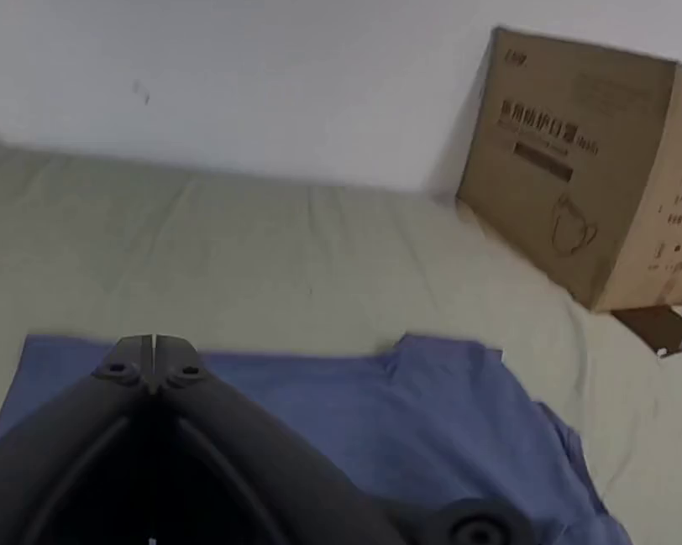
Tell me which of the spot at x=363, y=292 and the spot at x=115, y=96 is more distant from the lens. spot at x=115, y=96
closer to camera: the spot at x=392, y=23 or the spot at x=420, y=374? spot at x=420, y=374
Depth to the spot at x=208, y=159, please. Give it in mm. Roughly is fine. 1122
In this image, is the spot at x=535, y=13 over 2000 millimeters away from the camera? No.
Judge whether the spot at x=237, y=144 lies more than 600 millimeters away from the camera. Yes.
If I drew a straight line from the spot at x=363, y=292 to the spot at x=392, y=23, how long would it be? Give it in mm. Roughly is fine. 714
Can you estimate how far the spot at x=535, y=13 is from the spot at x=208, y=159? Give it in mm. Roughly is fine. 1031
